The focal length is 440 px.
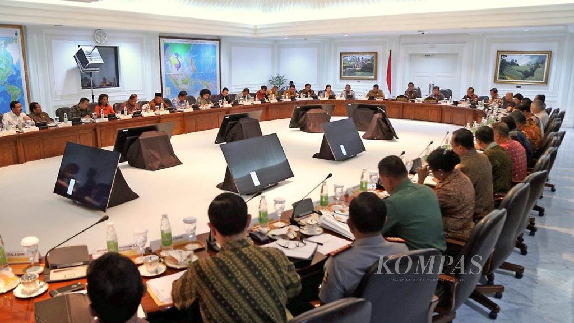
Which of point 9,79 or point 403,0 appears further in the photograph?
point 403,0

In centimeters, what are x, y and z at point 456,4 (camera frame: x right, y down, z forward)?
(434, -402, 1118)

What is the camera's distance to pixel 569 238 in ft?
15.0

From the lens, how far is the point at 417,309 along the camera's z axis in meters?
2.10

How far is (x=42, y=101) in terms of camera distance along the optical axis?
10500mm

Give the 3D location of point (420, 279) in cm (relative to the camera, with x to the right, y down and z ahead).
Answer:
(61, 54, 198)

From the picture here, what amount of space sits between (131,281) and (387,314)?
44.1 inches

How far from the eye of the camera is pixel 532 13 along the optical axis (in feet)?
32.4

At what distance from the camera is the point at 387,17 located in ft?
39.3

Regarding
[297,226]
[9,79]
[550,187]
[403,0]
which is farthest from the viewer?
[403,0]

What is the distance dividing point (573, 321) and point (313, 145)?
6387mm

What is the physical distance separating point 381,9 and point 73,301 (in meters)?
12.2

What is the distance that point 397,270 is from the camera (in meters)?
1.88

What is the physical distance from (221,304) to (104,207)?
384 centimetres

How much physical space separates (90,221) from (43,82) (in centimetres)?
705

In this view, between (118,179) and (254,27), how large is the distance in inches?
410

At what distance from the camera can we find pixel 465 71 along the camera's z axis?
45.3 feet

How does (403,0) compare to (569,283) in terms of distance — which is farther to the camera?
(403,0)

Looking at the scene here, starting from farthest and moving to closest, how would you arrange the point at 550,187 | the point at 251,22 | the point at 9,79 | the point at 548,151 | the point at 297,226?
the point at 251,22
the point at 9,79
the point at 550,187
the point at 548,151
the point at 297,226

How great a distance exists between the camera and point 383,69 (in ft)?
50.8

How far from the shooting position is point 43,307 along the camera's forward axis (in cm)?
200

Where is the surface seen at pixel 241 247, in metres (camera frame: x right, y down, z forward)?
(-0.19, 0.36, 1.82)

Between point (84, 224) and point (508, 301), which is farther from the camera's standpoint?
point (84, 224)
